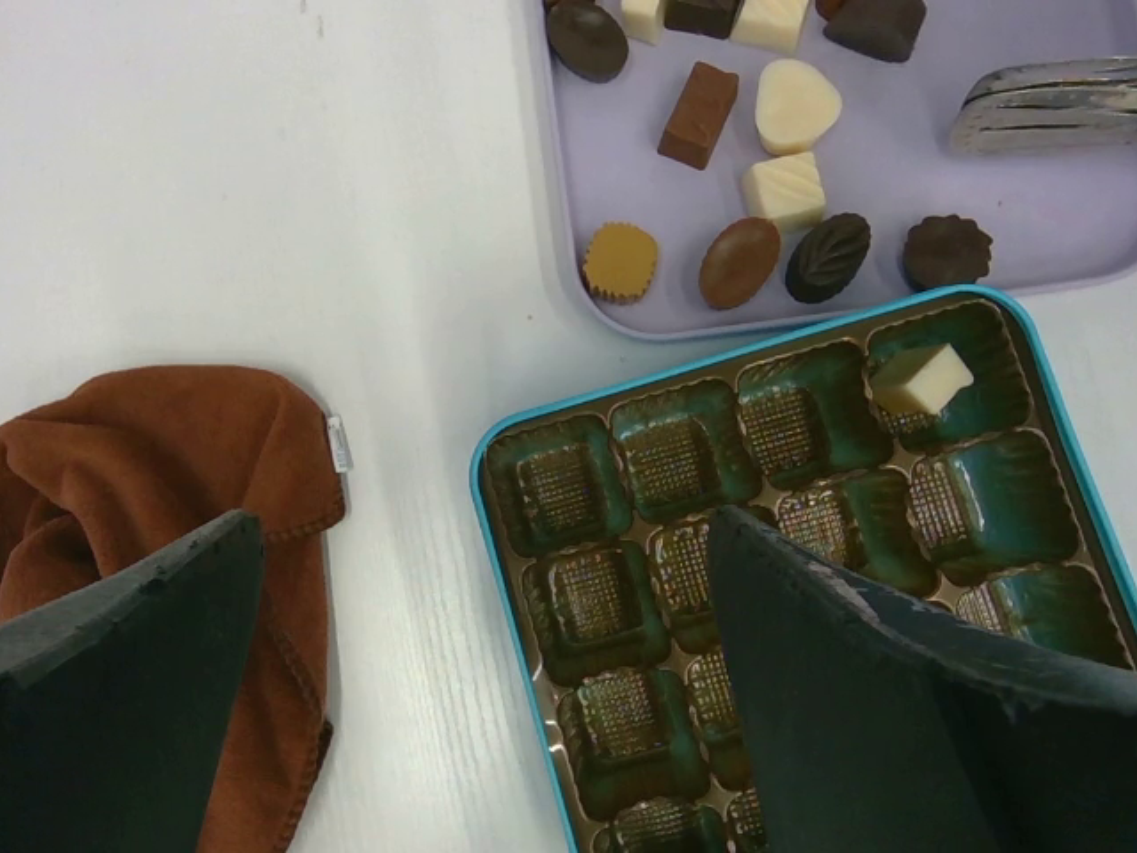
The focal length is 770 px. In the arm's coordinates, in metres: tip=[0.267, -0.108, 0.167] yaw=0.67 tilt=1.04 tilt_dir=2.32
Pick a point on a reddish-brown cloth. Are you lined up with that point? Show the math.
Reddish-brown cloth: pixel (173, 445)
Going straight down, the gripper lands at: (538, 534)
Error right in the picture ~ -0.152 m
Error up in the picture ~ 0.039 m
Picture right, in the arm's axes = (cos(yaw), sin(yaw)) = (cos(0.67), sin(0.67)) = (0.784, 0.621)
Picture up, in the arm's axes = (-sin(yaw), cos(yaw)) = (-0.621, 0.784)
Move = error right * picture right + error up * picture up = -0.152 * (0.784, 0.621) + 0.039 * (-0.621, 0.784) = (-0.143, -0.064) m
Target = tip + move = (0.267, -0.108) + (-0.143, -0.064) = (0.124, -0.172) m
Distance to move = sqrt((-0.143)**2 + (-0.064)**2) = 0.157 m
Lined up (within 0.02 m)? 0.157 >= 0.02, so no
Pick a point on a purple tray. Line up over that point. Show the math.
Purple tray: pixel (1079, 212)
Going straight down, the gripper lands at: (538, 534)
Error right in the picture ~ 0.205 m
Error up in the picture ~ 0.117 m
Picture right, in the arm's axes = (cos(yaw), sin(yaw)) = (cos(0.67), sin(0.67)) = (0.784, 0.621)
Picture up, in the arm's axes = (-sin(yaw), cos(yaw)) = (-0.621, 0.784)
Move = error right * picture right + error up * picture up = 0.205 * (0.784, 0.621) + 0.117 * (-0.621, 0.784) = (0.088, 0.219) m
Target = tip + move = (0.267, -0.108) + (0.088, 0.219) = (0.355, 0.111) m
Distance to move = sqrt(0.088**2 + 0.219**2) = 0.236 m
Lined up before moving (within 0.02 m)? 0.236 >= 0.02, so no
